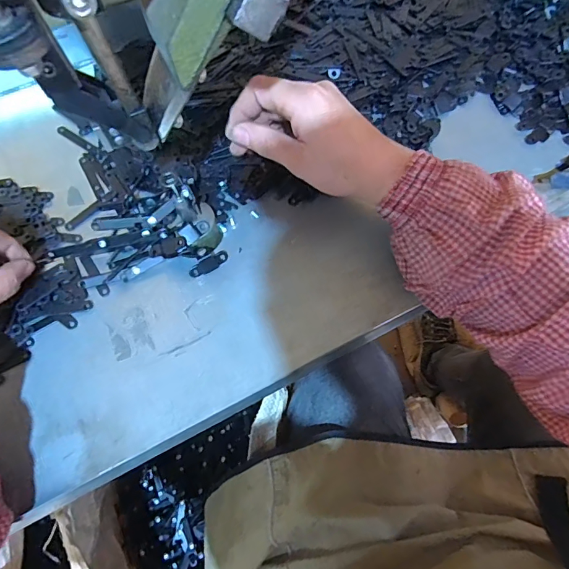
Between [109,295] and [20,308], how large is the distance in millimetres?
67

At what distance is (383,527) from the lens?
15.69 inches

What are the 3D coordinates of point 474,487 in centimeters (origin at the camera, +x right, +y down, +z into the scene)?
(23.1, 24.6, 47.1)

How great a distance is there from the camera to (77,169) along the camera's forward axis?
405 mm

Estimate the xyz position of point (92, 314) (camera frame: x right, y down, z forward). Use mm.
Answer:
(-155, 26, 342)

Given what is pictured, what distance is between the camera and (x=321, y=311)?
1.084ft

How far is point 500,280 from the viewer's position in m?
0.27

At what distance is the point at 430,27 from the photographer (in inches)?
16.94

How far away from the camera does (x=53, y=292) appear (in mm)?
348

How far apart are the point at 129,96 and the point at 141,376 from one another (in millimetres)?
193

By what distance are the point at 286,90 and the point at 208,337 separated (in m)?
0.19

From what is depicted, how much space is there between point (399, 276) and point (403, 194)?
0.07 meters

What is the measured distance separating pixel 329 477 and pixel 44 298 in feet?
1.03

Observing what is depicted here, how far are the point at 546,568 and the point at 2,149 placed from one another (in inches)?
25.64

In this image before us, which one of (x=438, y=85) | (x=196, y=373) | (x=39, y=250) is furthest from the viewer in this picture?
(x=438, y=85)

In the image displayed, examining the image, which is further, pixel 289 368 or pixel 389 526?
pixel 389 526

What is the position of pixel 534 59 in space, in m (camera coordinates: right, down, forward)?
(0.248, -0.222, 0.407)

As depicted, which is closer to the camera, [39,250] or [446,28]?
[39,250]

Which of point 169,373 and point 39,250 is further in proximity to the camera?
point 39,250

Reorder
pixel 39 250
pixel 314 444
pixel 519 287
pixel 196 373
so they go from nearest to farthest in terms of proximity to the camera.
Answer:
pixel 519 287, pixel 196 373, pixel 39 250, pixel 314 444

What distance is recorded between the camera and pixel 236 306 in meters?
0.34

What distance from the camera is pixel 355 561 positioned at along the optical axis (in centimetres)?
38.5

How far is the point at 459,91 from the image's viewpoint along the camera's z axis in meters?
0.40
